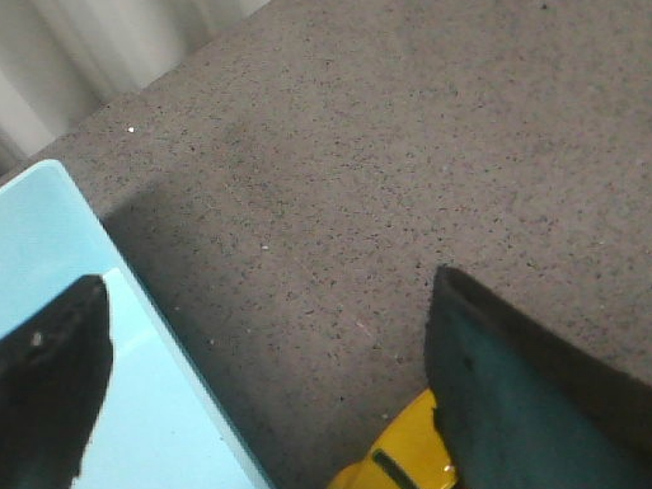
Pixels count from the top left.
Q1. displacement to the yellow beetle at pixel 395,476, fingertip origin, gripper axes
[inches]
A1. right: 2.3; down: 5.6; forward: 4.1

